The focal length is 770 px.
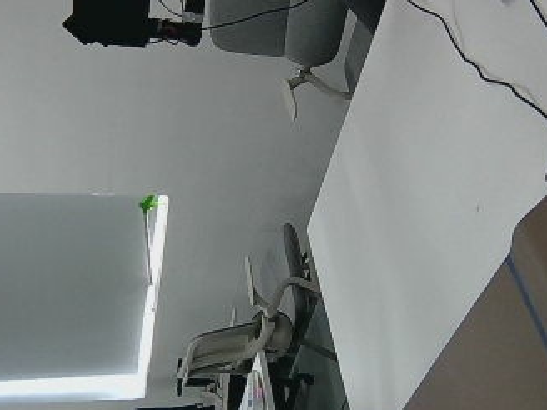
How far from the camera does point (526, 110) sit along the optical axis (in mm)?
962

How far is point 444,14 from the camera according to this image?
3.828 feet

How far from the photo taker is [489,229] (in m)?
1.043

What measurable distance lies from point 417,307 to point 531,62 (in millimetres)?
459

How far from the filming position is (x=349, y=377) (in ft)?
5.064

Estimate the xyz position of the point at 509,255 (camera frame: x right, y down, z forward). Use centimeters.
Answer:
(24.2, 5.2, 80.0)

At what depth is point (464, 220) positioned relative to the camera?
43.61 inches

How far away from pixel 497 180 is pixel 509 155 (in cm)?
4.4

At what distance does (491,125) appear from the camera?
1039mm

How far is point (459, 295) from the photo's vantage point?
44.22 inches

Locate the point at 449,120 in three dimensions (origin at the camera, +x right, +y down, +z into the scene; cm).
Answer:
(26.1, -12.5, 115.4)

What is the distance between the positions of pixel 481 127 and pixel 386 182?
33.5 centimetres

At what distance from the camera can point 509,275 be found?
80.4 centimetres

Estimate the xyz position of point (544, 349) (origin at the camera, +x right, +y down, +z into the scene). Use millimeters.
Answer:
(259, 138, 745)

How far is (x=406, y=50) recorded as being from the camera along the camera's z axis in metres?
1.298

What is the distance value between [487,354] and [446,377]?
103 mm
